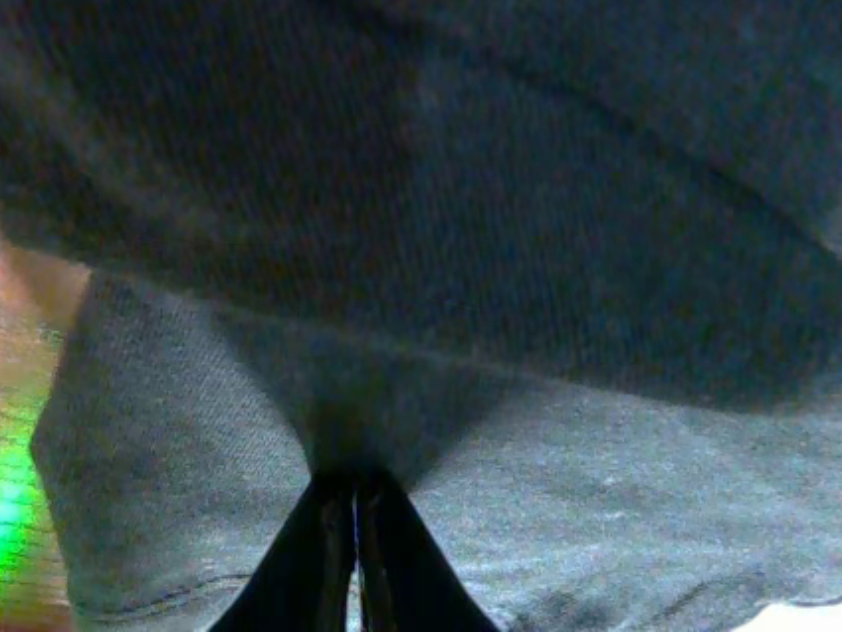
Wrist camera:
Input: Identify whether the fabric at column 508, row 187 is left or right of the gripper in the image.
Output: Right.
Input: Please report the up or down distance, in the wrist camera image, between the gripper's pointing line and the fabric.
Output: 5.2 cm up.
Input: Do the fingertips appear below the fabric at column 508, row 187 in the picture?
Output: Yes.
